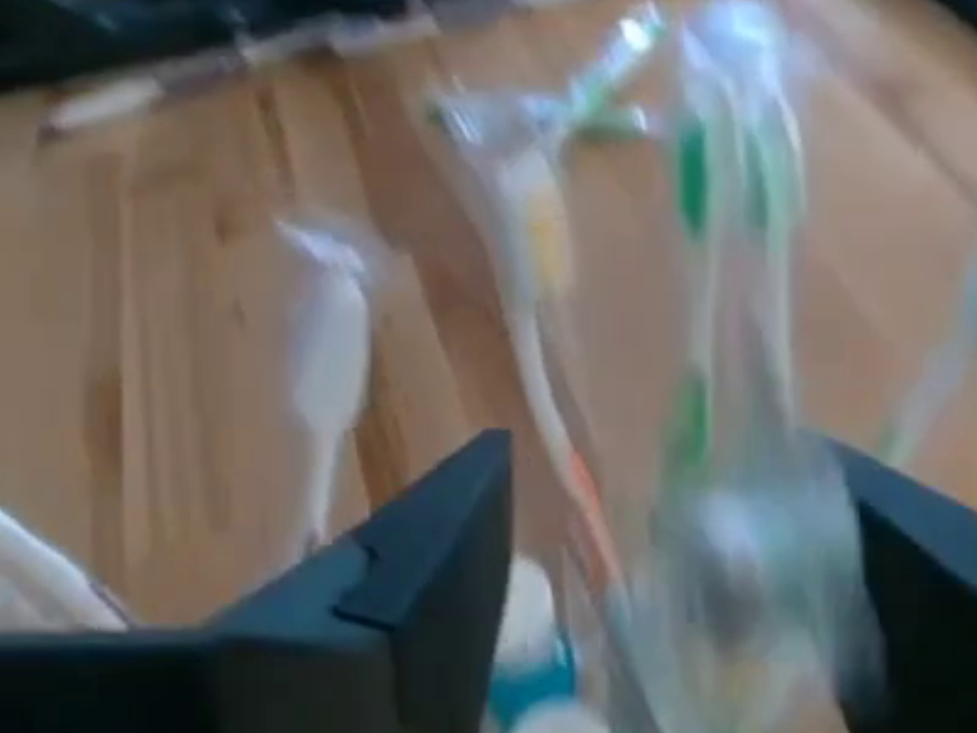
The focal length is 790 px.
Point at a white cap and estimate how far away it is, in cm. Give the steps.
Position in the image: (526, 638)
Edges: (521, 669), (539, 565)
Size in the image = √((539 − 521)² + (669 − 565)²) = 106 px
True size ≈ 2.2 cm
Depth = focal length × true size / size in the image = 790 × 2.2 / 106 = 16.4 cm
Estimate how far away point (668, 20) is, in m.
0.494
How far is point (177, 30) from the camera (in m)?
0.473
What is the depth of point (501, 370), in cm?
33.1
